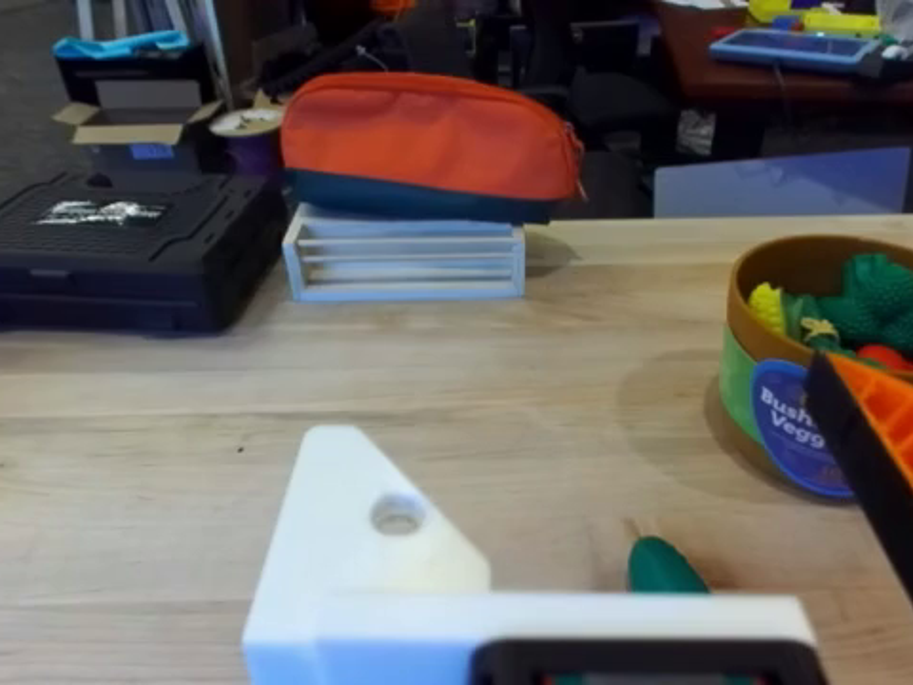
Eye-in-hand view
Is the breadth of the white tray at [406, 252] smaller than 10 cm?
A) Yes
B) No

A) Yes

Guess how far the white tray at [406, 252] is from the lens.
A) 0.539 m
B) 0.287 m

A) 0.539 m

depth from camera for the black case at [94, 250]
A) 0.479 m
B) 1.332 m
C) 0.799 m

A) 0.479 m

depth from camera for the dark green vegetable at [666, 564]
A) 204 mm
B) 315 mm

B) 315 mm

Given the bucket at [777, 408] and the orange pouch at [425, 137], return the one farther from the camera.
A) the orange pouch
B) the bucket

A) the orange pouch

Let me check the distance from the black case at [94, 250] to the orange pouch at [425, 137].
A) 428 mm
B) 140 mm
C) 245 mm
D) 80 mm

C) 245 mm

